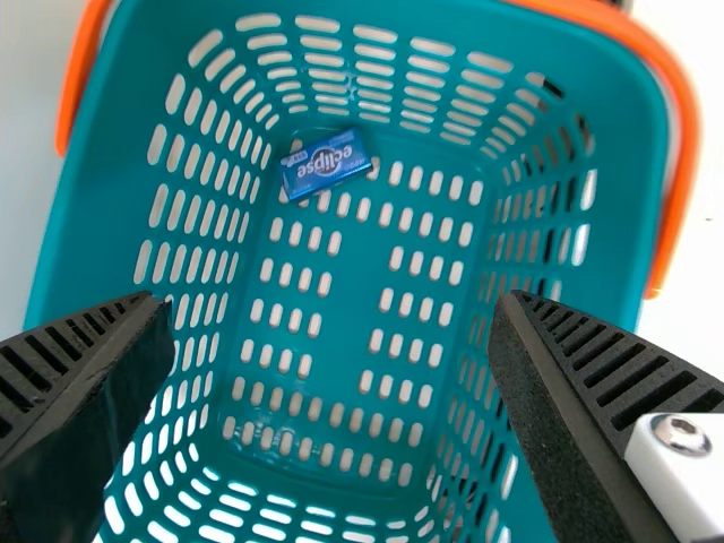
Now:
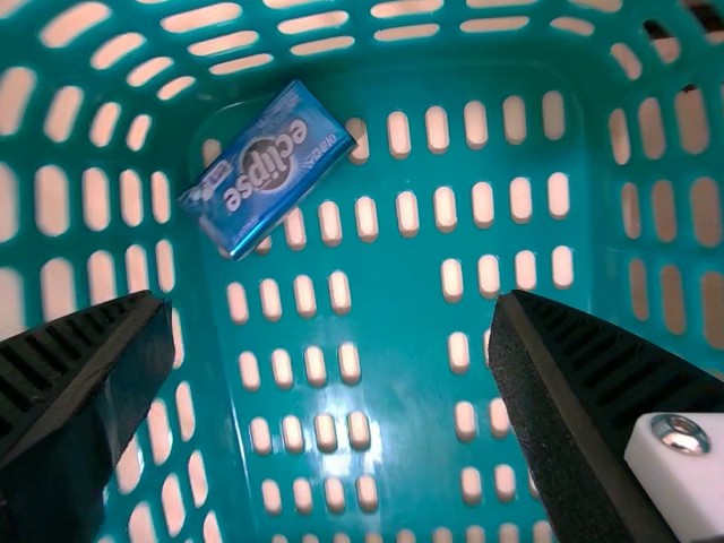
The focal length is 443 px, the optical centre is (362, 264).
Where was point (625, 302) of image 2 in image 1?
[477, 294]
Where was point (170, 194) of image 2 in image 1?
[269, 157]
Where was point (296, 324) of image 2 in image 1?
[304, 253]
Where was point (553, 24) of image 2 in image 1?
[481, 149]
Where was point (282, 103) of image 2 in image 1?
[344, 136]
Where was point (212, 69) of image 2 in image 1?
[319, 107]
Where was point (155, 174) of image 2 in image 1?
[267, 144]
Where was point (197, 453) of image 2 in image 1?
[226, 295]
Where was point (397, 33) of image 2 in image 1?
[410, 126]
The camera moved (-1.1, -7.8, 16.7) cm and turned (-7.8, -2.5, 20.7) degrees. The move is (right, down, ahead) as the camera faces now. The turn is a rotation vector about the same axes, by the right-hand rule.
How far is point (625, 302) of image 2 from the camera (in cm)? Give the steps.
Same point in image 1: (477, 294)
Lens distortion: small
With the camera's turn undone = (477, 294) rotated by (7.8, 2.5, -20.7) degrees = (491, 188)
Shift in x = 491 − 625 = -134 px
Pixels from centre = 491 − 362 = 129 px
Depth = (focal length × move right − pixels from centre × move ahead) / shift = (443 × (-1.1) − 129 × 16.7) / (-134) = (-487.3 − 2154.3) / (-134) = -2641.6 / (-134) = 19.7 cm
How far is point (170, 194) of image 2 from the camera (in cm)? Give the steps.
Same point in image 1: (269, 157)
Lens distortion: small
With the camera's turn undone = (269, 157) rotated by (7.8, 2.5, -20.7) degrees = (242, 132)
Shift in x = 242 − 170 = 72 px
Pixels from centre = 242 − 362 = -120 px
Depth = (focal length × move right − pixels from centre × move ahead) / shift = (443 × (-1.1) − (-120) × 16.7) / 72 = (-487.3 − (-2004)) / 72 = 1516.7 / 72 = 21.1 cm
